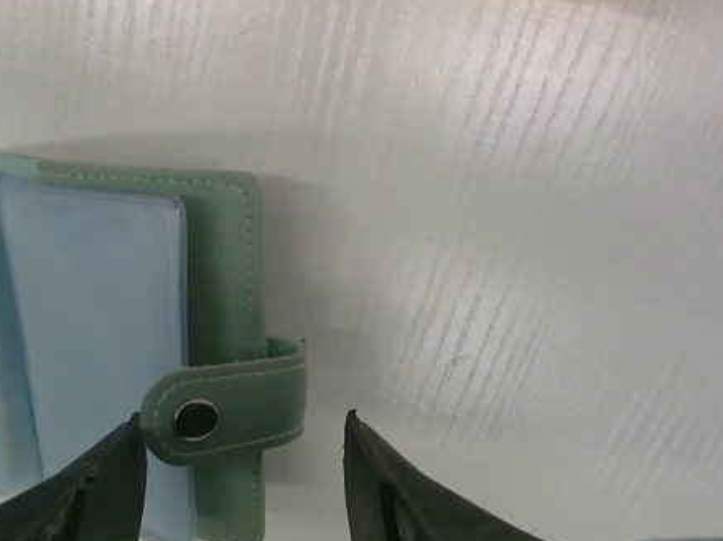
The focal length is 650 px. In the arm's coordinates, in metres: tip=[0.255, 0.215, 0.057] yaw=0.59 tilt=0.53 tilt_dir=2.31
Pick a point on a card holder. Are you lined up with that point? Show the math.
Card holder: pixel (79, 291)
Where the gripper would land: (243, 439)
Gap right in the image ≈ -0.041 m
Gap up in the image ≈ 0.031 m
Image right, in the arm's axes = (cos(yaw), sin(yaw)) = (cos(0.59), sin(0.59)) = (0.831, 0.556)
Image up, in the arm's axes = (-sin(yaw), cos(yaw)) = (-0.556, 0.831)
Move = gap right × image right + gap up × image up = -0.041 × (0.831, 0.556) + 0.031 × (-0.556, 0.831) = (-0.051, 0.003) m
Target = tip + move = (0.255, 0.215) + (-0.051, 0.003) = (0.204, 0.218) m
Length of the move = √((-0.051)² + 0.003²) = 0.051 m
Lined up (within 0.02 m)? 0.051 ≥ 0.02, so no
